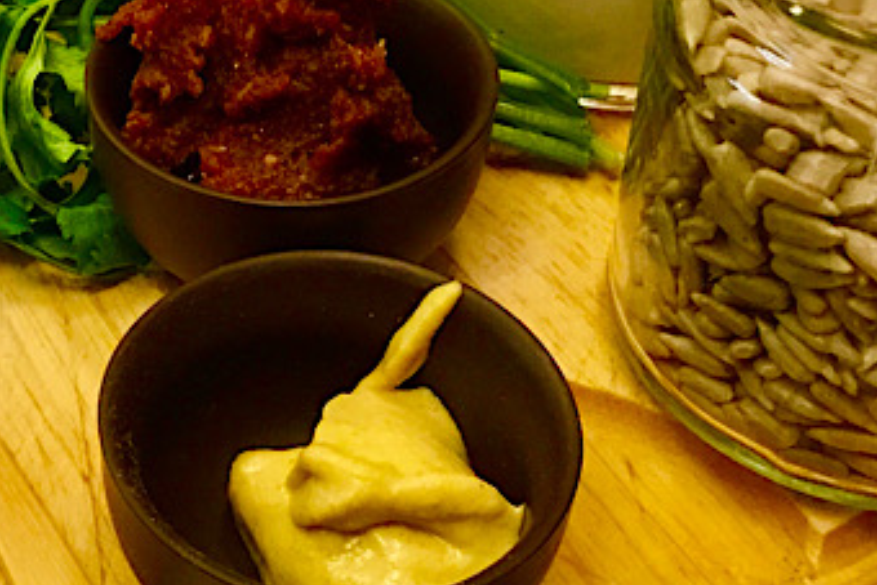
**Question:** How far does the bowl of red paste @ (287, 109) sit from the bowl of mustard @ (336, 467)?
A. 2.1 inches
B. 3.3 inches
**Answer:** B

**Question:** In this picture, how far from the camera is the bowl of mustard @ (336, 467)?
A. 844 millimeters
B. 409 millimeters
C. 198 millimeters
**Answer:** B

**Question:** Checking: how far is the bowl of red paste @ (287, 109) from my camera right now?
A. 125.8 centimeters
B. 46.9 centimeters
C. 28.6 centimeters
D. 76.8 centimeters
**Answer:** B

